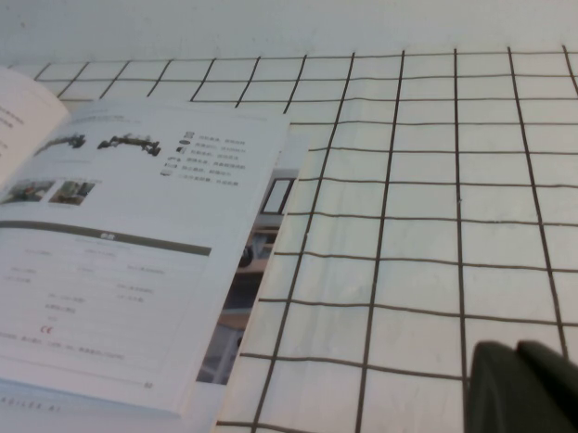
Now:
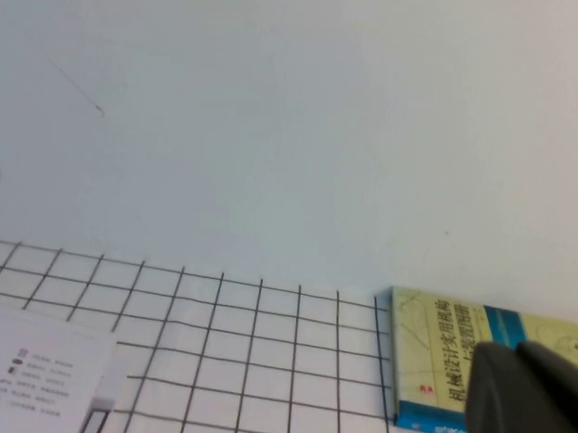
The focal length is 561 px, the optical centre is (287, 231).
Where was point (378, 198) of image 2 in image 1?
out of view
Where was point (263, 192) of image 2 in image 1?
out of view
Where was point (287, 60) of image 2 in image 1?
out of view
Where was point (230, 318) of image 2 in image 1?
[423, 87]
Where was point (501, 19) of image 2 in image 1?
out of view
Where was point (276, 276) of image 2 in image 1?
[473, 40]
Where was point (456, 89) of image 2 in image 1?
out of view
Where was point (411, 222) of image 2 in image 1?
out of view
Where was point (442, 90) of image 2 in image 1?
out of view
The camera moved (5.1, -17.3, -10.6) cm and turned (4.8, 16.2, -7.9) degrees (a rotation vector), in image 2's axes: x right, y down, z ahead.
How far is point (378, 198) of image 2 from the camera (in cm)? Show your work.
Same point in image 1: out of view, so can't triangulate
Estimated depth ≈ 61.6 cm
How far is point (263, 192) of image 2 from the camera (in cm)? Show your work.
Same point in image 1: out of view, so can't triangulate
Estimated depth ≈ 61.9 cm
